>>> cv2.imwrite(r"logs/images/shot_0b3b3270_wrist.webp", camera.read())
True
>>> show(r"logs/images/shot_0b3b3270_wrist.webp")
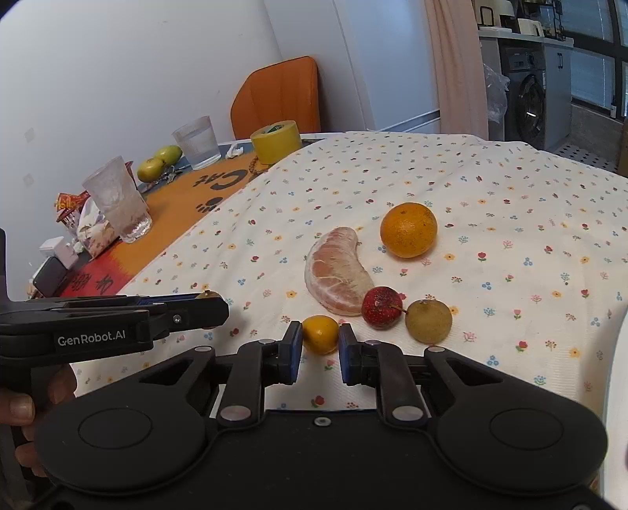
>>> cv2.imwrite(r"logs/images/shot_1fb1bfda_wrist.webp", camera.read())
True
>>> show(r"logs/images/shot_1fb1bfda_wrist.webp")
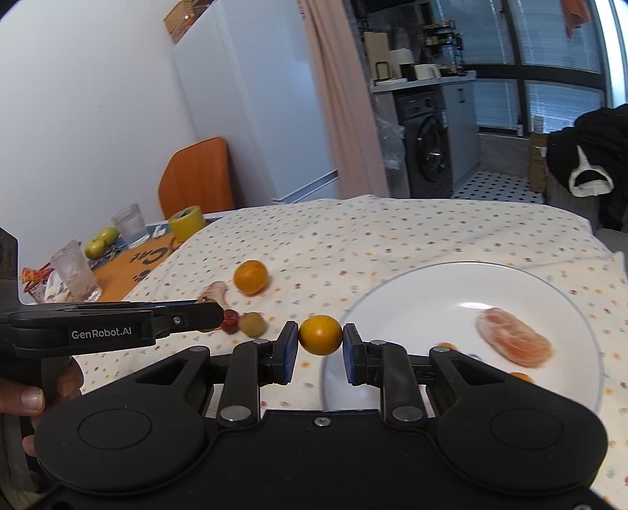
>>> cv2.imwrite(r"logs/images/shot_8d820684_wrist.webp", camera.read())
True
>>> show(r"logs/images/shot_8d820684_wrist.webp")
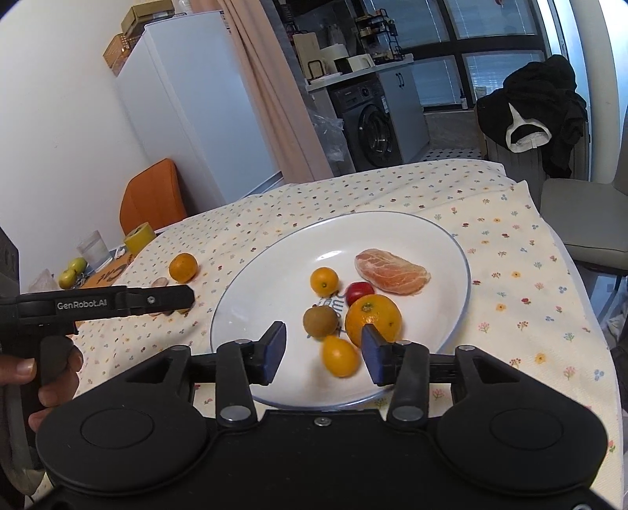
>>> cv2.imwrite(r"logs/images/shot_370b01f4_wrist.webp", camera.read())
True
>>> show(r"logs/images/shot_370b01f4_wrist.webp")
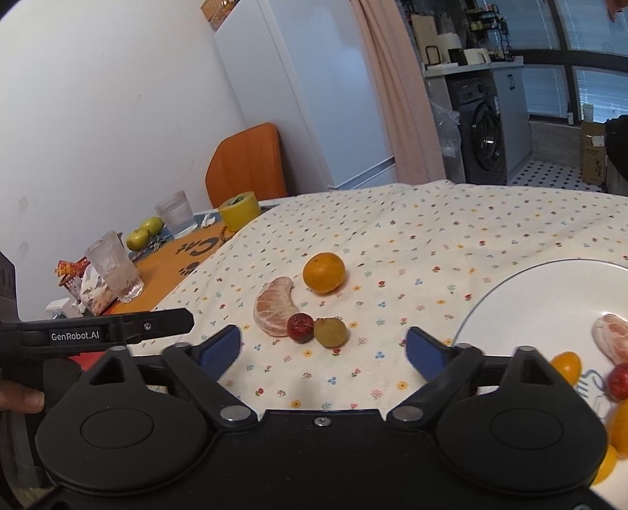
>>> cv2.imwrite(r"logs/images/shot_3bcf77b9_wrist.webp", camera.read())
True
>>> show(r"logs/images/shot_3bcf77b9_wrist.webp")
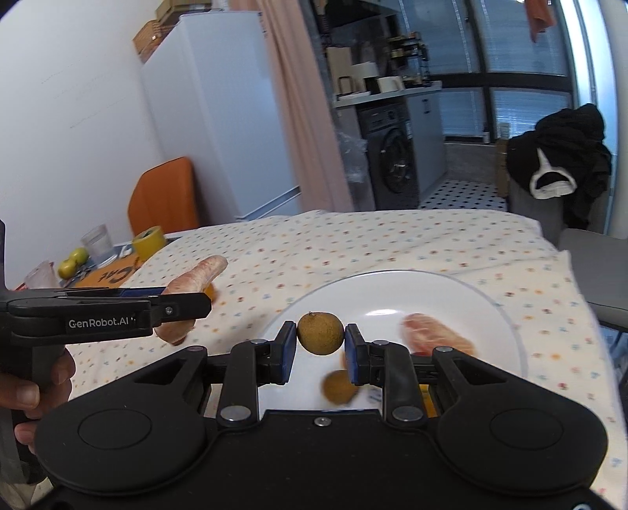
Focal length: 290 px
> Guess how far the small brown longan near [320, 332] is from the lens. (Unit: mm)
about 137 mm
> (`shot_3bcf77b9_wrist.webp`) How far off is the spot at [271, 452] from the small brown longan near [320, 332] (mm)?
about 91 mm
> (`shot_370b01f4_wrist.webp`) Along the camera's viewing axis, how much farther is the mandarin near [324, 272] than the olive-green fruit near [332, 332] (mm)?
about 57 mm
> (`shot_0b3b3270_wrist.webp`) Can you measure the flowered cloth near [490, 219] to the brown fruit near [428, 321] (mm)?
about 134 mm
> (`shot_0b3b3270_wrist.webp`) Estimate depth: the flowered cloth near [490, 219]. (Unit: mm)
about 227 mm
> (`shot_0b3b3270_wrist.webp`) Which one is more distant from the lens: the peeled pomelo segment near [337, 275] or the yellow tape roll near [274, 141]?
the yellow tape roll
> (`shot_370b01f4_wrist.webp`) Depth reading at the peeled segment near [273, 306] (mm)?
about 289 mm
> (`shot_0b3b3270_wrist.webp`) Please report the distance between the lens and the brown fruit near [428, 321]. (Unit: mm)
about 154 mm
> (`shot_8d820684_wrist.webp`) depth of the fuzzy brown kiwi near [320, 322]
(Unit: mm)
about 212 mm
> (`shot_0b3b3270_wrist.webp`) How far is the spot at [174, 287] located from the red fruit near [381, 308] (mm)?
about 206 mm
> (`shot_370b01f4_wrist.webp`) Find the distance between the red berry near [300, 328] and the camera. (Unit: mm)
about 251 mm
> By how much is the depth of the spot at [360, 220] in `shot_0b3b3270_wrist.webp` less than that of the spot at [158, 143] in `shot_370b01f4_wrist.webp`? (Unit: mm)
825 mm
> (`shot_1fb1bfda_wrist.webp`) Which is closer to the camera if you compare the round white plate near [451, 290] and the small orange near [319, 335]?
the small orange
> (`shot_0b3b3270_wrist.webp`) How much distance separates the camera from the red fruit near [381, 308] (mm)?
about 171 mm
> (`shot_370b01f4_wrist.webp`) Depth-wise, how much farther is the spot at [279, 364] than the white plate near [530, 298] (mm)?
about 71 mm
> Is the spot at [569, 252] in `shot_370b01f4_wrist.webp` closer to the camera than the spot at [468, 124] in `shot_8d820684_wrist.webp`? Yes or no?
yes
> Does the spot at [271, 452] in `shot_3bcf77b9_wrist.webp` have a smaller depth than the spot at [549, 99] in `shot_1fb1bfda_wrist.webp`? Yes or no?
yes
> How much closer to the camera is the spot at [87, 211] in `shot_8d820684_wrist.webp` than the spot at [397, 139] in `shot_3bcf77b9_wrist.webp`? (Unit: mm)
701 mm
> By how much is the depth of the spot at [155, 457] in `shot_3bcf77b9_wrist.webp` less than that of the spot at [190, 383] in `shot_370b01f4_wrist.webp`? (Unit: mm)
28 mm
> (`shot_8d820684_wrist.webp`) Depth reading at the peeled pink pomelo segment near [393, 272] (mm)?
about 227 mm
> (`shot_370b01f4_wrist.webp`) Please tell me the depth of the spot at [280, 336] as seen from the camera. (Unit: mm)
about 272 mm
